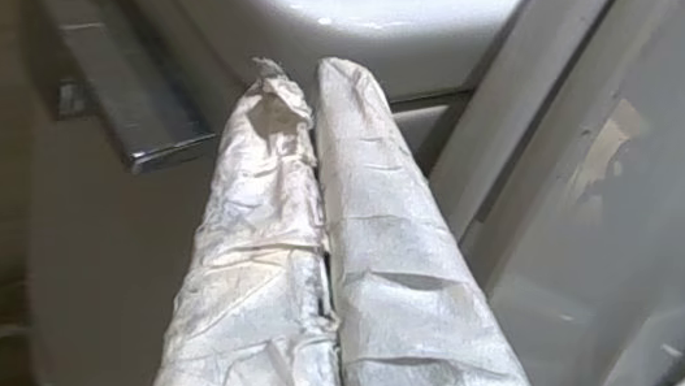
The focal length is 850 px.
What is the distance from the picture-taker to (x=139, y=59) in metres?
0.274

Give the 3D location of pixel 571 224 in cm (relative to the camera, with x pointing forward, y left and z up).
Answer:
(25.0, -6.3, -0.8)

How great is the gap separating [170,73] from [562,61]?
4.89 inches

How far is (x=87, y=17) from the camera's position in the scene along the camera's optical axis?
0.282 metres

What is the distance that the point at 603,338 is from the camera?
28.5 centimetres

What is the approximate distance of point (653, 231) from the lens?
26.2 centimetres

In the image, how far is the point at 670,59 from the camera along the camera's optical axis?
227mm

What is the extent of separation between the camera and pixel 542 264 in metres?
0.256

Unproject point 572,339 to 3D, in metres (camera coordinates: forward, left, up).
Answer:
(0.283, -0.071, -0.046)

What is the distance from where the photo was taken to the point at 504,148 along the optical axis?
217 millimetres

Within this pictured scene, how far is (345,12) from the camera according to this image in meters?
0.221

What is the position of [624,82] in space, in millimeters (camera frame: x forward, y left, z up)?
(224, -70, 28)

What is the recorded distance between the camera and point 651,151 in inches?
9.52
